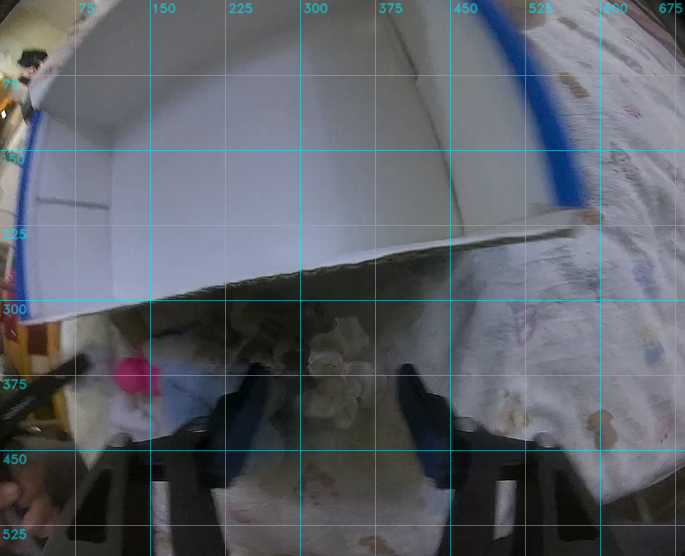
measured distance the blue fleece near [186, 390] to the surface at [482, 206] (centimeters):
18.3
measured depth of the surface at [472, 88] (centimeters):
7.2
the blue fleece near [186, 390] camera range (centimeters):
14.2
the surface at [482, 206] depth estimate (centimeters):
10.6
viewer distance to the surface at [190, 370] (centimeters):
14.7
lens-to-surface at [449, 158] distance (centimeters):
14.4
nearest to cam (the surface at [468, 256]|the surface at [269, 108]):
surface at [468, 256]
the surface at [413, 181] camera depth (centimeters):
15.9
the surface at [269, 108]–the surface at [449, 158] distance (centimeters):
13.1
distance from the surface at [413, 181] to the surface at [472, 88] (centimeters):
8.7
